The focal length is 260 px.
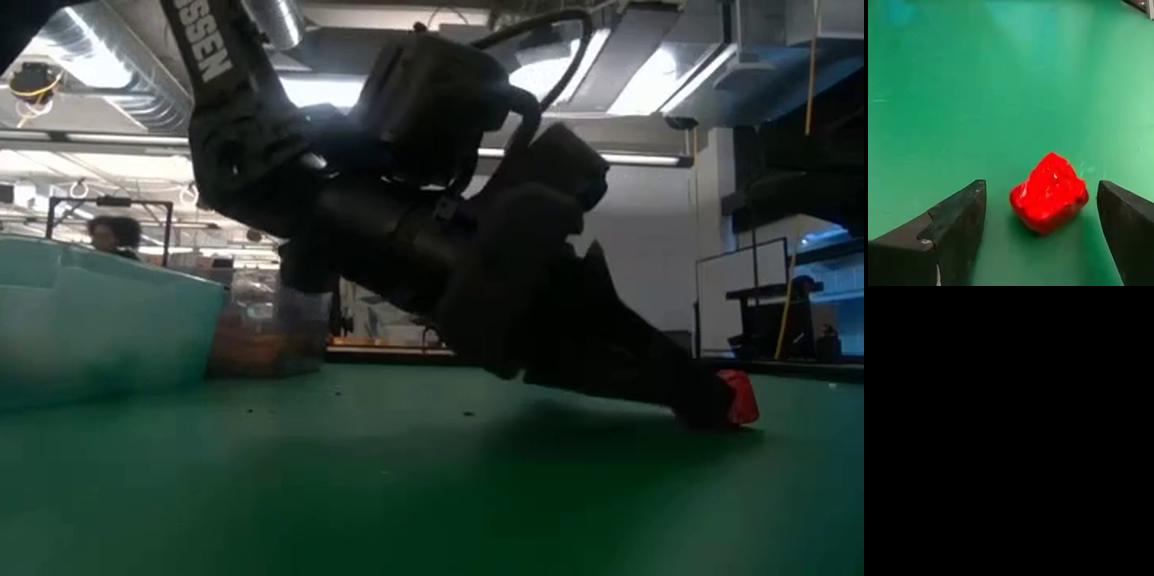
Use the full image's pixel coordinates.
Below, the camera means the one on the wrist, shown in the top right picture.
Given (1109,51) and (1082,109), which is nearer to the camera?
(1082,109)

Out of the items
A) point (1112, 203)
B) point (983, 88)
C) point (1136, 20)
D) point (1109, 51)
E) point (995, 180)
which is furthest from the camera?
point (1136, 20)

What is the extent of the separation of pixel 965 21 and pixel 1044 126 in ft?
0.56

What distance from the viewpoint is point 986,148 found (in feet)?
0.45

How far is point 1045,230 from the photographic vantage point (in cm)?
9.8

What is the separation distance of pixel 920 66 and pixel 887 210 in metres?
0.12

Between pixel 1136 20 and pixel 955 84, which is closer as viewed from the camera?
pixel 955 84

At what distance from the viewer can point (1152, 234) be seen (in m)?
0.07

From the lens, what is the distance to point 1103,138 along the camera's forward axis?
0.483 feet

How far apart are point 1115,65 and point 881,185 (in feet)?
0.64

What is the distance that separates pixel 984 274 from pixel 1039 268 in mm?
20

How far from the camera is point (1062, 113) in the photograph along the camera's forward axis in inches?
6.34

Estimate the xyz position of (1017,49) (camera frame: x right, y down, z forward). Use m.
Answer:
(0.005, -0.081, 0.223)

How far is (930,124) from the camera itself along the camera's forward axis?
0.15m

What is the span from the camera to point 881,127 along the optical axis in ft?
0.47

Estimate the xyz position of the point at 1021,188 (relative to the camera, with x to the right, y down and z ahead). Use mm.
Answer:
(4, 18, 103)

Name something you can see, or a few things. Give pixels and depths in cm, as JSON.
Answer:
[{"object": "small red pepper", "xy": [1050, 193], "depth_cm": 10.0}]

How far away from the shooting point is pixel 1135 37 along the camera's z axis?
0.855 feet
